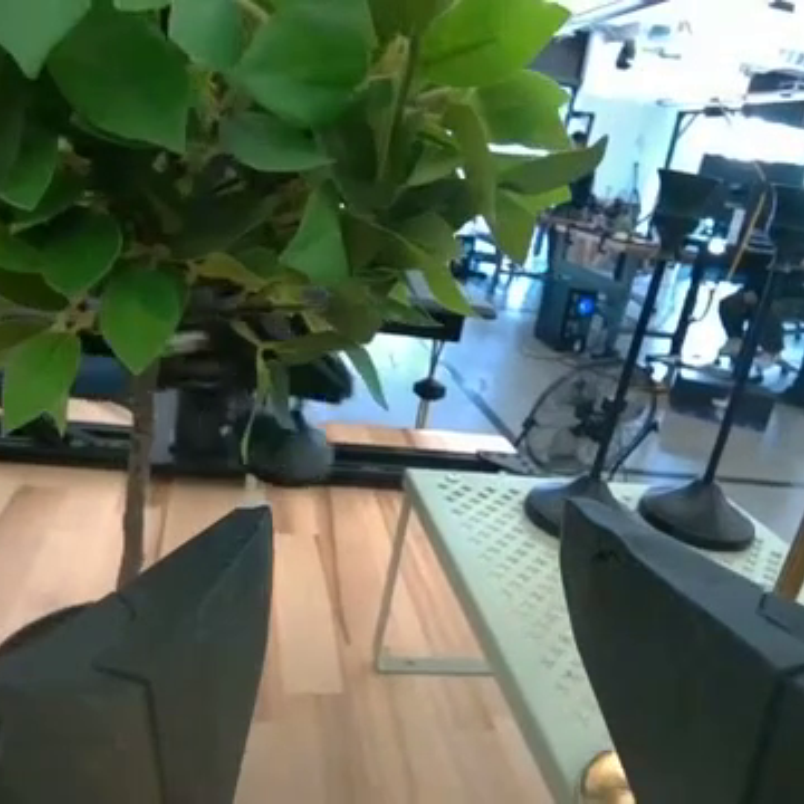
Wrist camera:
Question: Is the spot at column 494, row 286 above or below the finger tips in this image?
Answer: above

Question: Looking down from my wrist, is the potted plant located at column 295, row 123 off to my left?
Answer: yep

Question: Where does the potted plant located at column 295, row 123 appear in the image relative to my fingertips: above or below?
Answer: above

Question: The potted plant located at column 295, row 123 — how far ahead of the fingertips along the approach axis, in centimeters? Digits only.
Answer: 8.7

